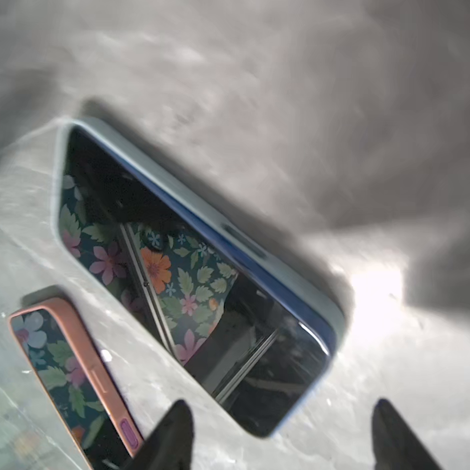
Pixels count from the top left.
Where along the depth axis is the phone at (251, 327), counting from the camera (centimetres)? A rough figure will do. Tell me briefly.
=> Estimated at 13cm.
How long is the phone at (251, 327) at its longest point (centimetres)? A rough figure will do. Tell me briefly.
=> My estimate is 15cm.
